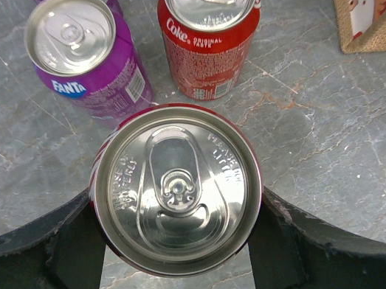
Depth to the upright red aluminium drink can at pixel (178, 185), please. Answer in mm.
92 mm
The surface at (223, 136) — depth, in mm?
99 mm
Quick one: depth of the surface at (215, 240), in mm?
94 mm
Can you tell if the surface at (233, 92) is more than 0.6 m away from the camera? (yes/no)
No
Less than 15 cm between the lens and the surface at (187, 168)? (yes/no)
Yes
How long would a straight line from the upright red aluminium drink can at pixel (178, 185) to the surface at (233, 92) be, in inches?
7.7 in
